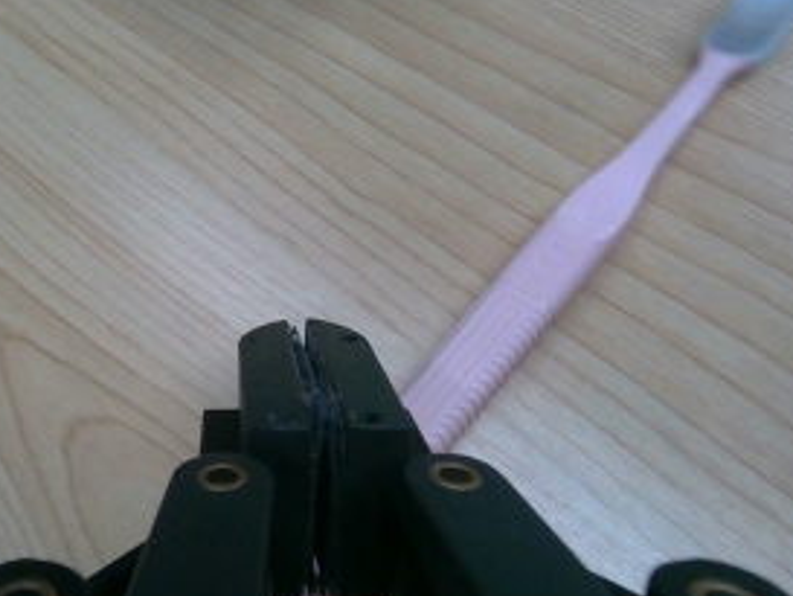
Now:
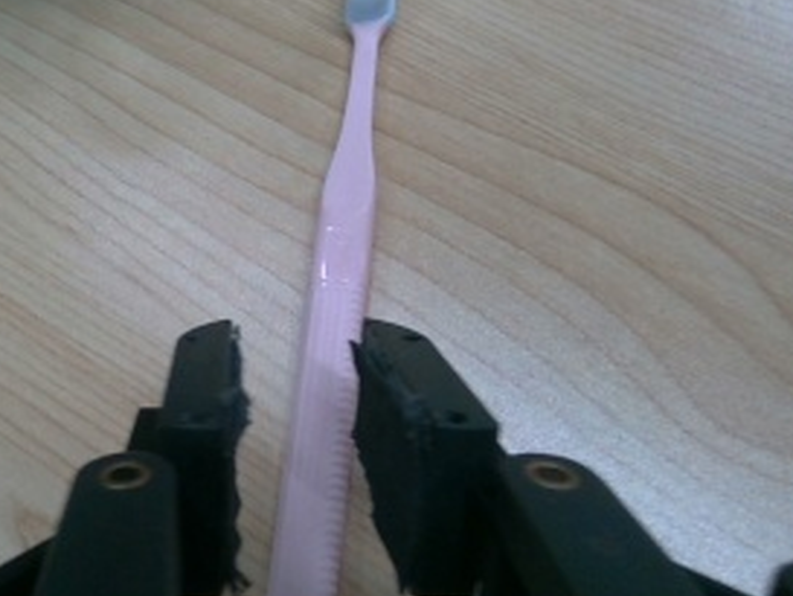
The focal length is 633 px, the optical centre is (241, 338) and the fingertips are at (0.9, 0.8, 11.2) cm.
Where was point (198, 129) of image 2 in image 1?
[446, 141]
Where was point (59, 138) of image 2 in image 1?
[272, 133]
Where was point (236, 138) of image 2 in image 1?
[494, 156]
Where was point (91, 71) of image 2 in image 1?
[308, 62]
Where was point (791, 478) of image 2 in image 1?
out of view
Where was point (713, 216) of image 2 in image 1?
out of view
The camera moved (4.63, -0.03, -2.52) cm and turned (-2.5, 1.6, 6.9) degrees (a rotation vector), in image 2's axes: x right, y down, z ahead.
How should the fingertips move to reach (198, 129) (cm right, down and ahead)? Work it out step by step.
Match in image 1: (446, 141)
Lens distortion: small
Corrected for the turn = (446, 141) rotated by (2.5, -1.6, -6.9) degrees = (403, 90)
Disparity in x = 403 - 198 = 205 px
Pixels from centre = 403 - 241 = 162 px
Depth = (focal length * move right - pixels from centre * move ahead) / disparity = (633 * 4.63 - 162 * (-2.52)) / 205 = (2930.79 - (-408.24)) / 205 = 3339.03 / 205 = 16.3 cm
Right of the camera = (x - centre x) * depth / focal length = (198 - 241) * 16.3 / 633 = -1.1 cm
Down from the camera = (y - centre y) * depth / focal length = (129 - 338) * 16.3 / 633 = -5.4 cm
From the fingertips = (right, down, depth) - fingertips = (-1.1, -5.4, 16.3) - (0.9, 0.8, 11.2) = (-2.0, -6.2, 5.1) cm
If I closed now, would that point be between the fingertips? no
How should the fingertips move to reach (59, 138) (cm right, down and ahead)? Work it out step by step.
Match in image 1: (272, 133)
Lens distortion: small
Corrected for the turn = (272, 133) rotated by (2.5, -1.6, -6.9) degrees = (228, 101)
Disparity in x = 228 - 59 = 169 px
Pixels from centre = 228 - 241 = -13 px
Depth = (focal length * move right - pixels from centre * move ahead) / disparity = (633 * 4.63 - (-13) * (-2.52)) / 169 = (2930.79 - 32.76) / 169 = 2898.03 / 169 = 17.1 cm
Right of the camera = (x - centre x) * depth / focal length = (59 - 241) * 17.1 / 633 = -4.9 cm
Down from the camera = (y - centre y) * depth / focal length = (138 - 338) * 17.1 / 633 = -5.4 cm
From the fingertips = (right, down, depth) - fingertips = (-4.9, -5.4, 17.1) - (0.9, 0.8, 11.2) = (-5.8, -6.2, 5.9) cm
If I closed now, would that point be between the fingertips? no
